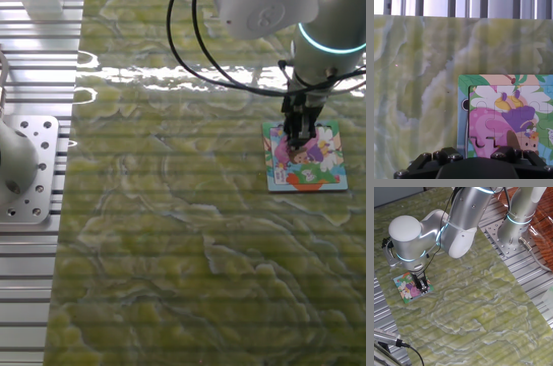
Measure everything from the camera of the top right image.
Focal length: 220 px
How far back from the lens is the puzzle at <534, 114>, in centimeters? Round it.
25 cm
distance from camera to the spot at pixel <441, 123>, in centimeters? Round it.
27 cm
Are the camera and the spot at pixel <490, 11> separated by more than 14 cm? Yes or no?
Yes
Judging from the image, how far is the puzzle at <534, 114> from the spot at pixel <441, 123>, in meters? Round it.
0.11 m
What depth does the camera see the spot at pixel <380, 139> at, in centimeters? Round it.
28 cm
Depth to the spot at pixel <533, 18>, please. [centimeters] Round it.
27 cm
